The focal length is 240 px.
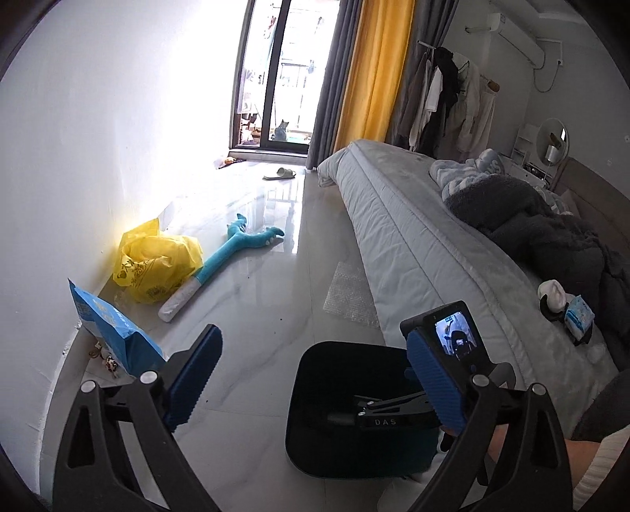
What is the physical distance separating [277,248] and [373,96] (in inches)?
59.33

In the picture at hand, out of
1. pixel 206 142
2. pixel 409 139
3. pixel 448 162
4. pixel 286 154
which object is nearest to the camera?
pixel 448 162

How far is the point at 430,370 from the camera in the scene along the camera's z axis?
0.283 ft

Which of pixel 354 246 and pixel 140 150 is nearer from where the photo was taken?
pixel 140 150

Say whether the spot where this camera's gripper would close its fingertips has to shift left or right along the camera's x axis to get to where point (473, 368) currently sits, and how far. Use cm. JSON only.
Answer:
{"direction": "right", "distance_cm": 14.0}

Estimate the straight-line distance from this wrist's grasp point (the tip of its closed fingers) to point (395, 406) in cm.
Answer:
14.3

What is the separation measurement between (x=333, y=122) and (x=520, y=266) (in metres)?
1.724

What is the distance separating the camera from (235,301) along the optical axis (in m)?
0.771

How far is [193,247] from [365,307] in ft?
2.117

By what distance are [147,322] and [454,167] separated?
105.9cm

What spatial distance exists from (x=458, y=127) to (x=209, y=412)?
98.06 inches

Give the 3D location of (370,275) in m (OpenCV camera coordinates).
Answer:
(0.154, 0.037, 0.642)

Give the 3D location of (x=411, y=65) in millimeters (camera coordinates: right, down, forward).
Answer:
(786, -1567, 1347)

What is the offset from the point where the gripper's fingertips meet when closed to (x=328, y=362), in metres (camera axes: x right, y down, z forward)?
(0.026, 0.130, 0.240)

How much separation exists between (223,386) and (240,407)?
0.241 feet

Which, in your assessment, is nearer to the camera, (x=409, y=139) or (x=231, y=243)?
(x=231, y=243)

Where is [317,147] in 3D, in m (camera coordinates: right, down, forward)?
(0.032, -0.921, 1.808)

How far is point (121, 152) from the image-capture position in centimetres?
56.9

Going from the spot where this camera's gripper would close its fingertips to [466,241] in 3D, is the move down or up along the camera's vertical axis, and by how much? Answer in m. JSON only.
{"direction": "up", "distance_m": 0.073}

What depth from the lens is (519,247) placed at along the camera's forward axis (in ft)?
1.170

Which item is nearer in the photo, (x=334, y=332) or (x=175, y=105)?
(x=334, y=332)

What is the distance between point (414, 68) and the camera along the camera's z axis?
1342mm

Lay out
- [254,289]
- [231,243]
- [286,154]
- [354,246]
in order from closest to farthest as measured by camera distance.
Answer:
[254,289]
[231,243]
[354,246]
[286,154]

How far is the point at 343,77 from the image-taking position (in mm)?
1441

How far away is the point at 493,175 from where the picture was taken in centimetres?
38.2

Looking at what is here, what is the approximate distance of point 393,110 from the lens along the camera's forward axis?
5.454 feet

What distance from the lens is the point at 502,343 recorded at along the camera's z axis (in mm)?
233
